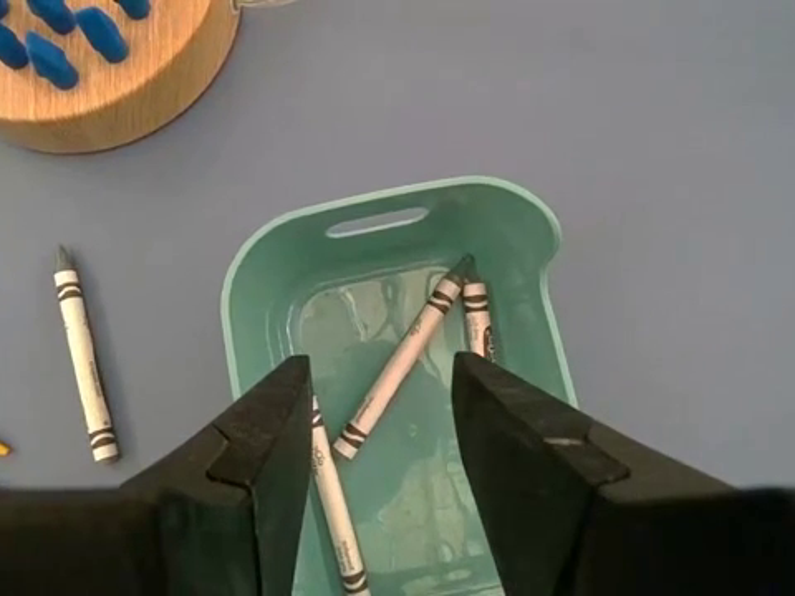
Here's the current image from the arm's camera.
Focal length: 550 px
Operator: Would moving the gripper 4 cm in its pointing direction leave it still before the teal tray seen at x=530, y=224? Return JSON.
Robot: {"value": true}
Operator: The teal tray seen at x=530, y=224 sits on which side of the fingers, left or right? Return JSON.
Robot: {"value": "right"}
